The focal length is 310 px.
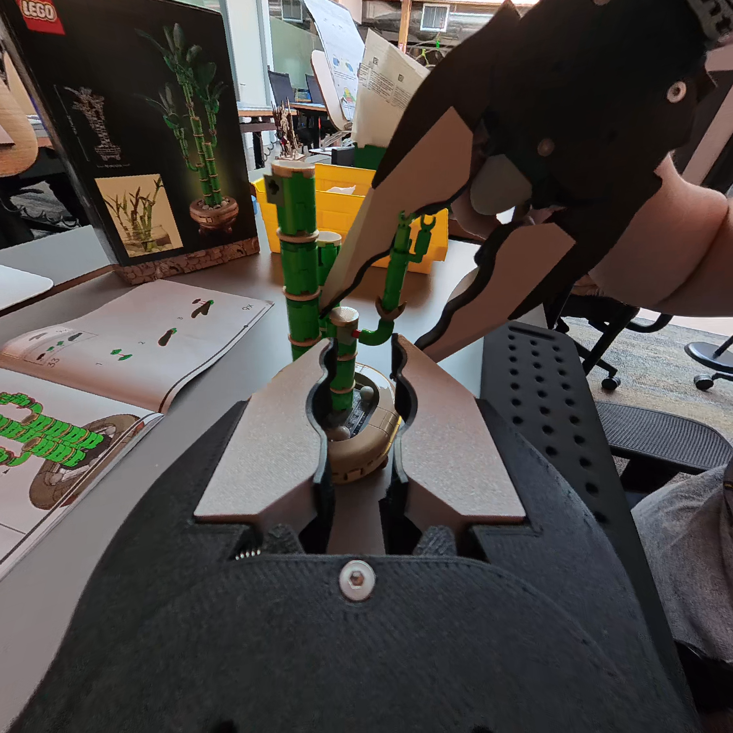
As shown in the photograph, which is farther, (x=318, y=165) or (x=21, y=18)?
(x=318, y=165)

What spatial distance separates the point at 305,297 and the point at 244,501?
96 millimetres

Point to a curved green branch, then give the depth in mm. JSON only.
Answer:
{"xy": [398, 261], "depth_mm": 127}

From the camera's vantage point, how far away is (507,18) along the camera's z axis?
4.20 inches

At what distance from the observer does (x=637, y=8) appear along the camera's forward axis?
10.0cm

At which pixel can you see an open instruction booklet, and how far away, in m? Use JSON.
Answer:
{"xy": [119, 357], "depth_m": 0.284}

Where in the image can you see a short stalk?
(343,368)

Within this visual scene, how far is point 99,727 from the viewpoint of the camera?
37mm

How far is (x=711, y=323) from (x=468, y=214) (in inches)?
110.16

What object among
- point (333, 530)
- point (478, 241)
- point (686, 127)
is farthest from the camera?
point (478, 241)

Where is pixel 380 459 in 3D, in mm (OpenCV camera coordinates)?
(8, 58, 191)

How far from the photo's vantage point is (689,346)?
1.702 meters

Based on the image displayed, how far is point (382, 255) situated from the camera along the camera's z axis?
140mm

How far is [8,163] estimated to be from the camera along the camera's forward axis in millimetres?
307

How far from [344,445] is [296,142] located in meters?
0.989

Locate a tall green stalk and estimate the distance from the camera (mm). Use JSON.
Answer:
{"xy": [297, 246], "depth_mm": 125}

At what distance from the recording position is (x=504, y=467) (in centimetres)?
7.3

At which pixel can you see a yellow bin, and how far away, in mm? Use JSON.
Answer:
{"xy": [345, 206], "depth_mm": 441}

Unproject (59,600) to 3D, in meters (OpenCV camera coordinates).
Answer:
(-0.159, 0.121, 0.159)

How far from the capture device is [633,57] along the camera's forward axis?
104 millimetres

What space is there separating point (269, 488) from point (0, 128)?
1.570 ft
